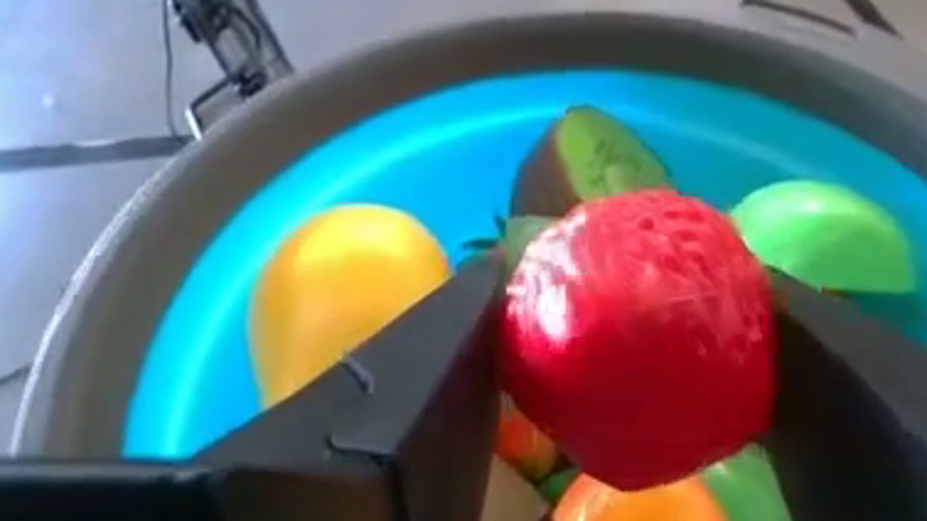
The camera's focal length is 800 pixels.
Q: From the camera's view, can you rule out the red strawberry at x=640, y=318 being to the right of the toy fruit at x=357, y=266?
A: no
Q: From the viewpoint of someone facing the lens, which side is the red strawberry at x=640, y=318 on when compared to the toy fruit at x=357, y=266, left or right?
A: left
